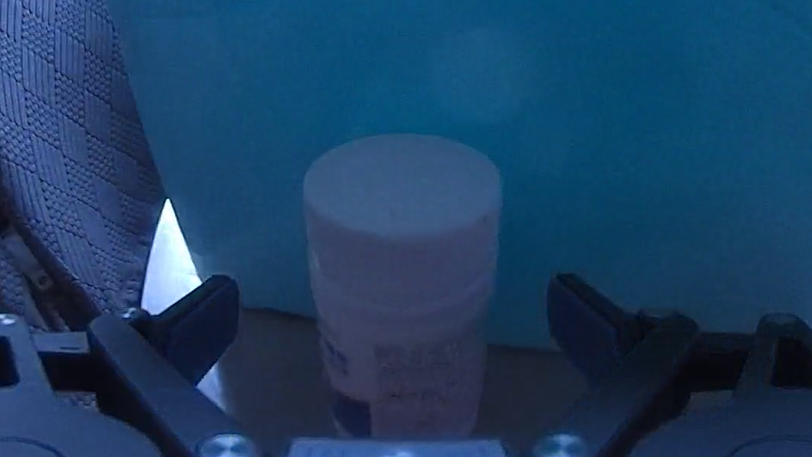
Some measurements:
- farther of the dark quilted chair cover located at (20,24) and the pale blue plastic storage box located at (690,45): The dark quilted chair cover.
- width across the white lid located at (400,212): 4.2 cm.
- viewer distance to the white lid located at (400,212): 12.1 cm.
